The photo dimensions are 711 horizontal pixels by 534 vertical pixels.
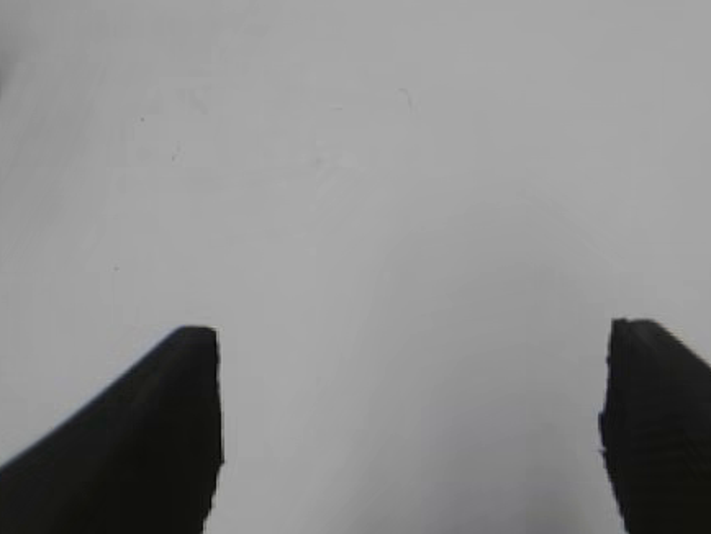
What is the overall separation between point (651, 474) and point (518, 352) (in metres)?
0.29

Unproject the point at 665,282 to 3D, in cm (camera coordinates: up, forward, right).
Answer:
(-0.8, 40.5, 16.0)

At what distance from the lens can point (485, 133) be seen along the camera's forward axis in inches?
18.30

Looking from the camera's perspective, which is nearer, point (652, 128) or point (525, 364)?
point (525, 364)

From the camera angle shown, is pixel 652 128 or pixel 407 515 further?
pixel 652 128

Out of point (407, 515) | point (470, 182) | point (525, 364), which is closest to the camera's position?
point (407, 515)

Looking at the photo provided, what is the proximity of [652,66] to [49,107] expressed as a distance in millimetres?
367

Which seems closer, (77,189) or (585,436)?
(585,436)

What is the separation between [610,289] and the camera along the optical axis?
0.40 m

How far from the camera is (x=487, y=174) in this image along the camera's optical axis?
17.63 inches

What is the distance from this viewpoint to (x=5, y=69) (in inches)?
19.74

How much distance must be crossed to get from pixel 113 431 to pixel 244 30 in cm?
46.2

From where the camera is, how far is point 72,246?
42.8 centimetres

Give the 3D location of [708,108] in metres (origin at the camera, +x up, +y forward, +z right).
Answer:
(0.096, 0.471, 0.215)

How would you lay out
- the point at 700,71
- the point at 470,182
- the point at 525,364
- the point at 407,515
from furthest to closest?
the point at 700,71 → the point at 470,182 → the point at 525,364 → the point at 407,515

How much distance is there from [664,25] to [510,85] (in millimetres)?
123

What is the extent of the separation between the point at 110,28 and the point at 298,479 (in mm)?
320

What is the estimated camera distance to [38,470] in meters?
0.09

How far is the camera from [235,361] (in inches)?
15.33

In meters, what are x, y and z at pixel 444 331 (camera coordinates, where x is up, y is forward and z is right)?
(-0.032, 0.394, 0.044)

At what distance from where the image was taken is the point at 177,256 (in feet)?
1.39

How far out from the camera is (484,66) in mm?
496

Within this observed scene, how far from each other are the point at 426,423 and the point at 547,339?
0.07 metres
